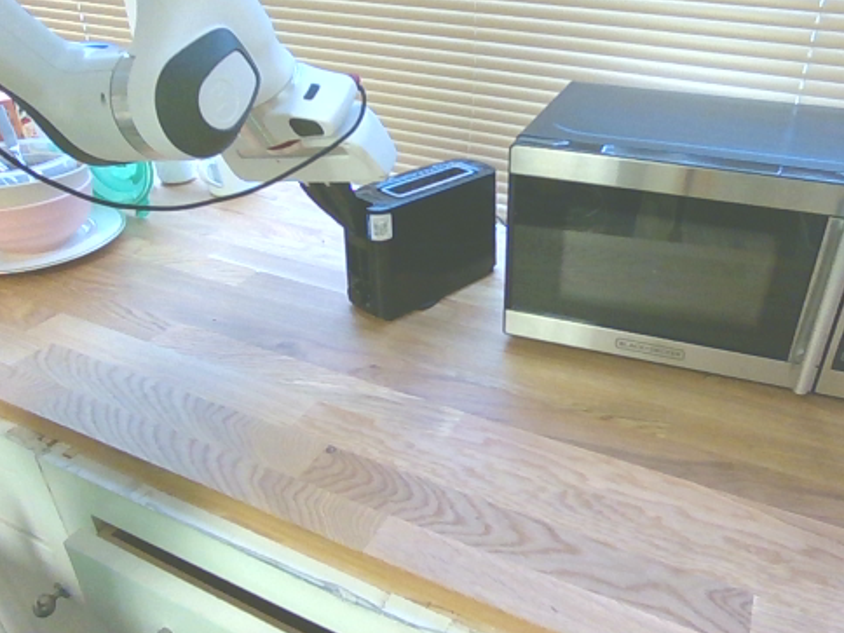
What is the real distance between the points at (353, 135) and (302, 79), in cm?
7.1
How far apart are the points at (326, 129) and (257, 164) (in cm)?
14.6
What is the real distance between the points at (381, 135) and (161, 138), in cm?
20.9
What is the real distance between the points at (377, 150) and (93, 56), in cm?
24.9
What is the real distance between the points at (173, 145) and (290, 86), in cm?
13.6
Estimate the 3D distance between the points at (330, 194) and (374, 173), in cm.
9.1
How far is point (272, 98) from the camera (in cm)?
62.7
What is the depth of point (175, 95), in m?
0.519
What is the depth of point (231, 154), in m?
0.739
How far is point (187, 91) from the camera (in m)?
0.521
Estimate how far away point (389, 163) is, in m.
0.688
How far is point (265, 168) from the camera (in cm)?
74.2
